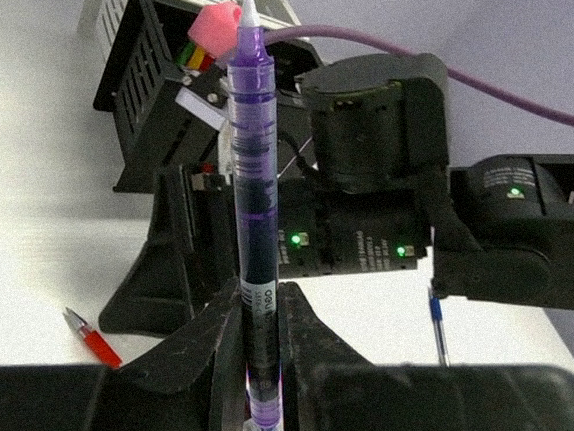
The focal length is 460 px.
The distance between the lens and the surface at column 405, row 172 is 0.22 metres.
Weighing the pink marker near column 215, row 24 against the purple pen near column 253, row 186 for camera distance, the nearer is the purple pen.
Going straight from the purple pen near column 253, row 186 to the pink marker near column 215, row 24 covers 0.30 metres.
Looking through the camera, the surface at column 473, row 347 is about 0.54 metres away.
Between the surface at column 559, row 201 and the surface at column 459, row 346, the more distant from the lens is the surface at column 459, row 346.
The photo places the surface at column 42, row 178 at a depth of 0.36 metres.
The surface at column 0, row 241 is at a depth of 0.31 metres.
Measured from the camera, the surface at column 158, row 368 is 0.08 metres away.
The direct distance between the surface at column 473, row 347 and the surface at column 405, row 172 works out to 0.40 metres.
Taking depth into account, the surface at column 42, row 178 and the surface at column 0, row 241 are 0.07 metres apart.
